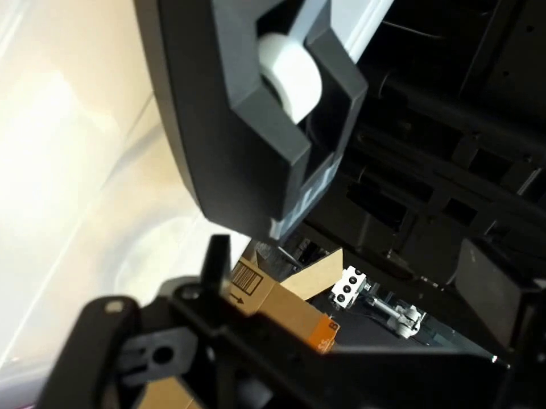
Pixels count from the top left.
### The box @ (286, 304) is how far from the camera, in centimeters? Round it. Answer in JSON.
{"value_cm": 61}

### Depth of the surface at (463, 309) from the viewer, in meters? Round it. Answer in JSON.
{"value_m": 1.18}

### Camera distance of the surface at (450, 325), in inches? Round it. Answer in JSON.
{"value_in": 51}

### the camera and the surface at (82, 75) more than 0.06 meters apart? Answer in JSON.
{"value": true}

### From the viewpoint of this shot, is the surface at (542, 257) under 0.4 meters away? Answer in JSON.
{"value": false}

